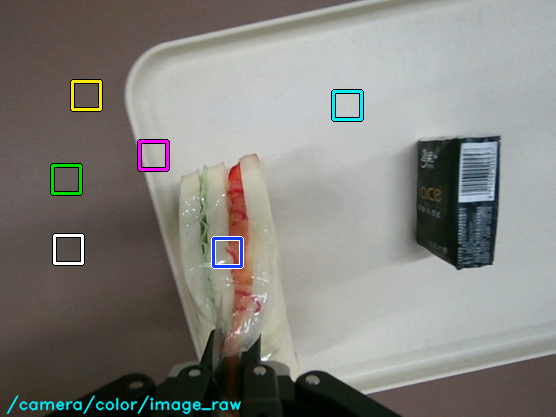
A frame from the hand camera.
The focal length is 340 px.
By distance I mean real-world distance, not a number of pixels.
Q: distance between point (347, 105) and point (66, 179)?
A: 19.8 centimeters.
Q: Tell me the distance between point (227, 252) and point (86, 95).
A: 15.6 centimeters.
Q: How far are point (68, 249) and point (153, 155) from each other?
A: 9.4 centimeters.
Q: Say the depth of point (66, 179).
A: 23.0 centimeters.
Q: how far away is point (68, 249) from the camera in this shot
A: 23.9 centimeters.
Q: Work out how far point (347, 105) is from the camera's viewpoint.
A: 22.3 centimeters.
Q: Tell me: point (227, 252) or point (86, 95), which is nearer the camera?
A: Point (227, 252).
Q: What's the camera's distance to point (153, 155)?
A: 22.6 centimeters.
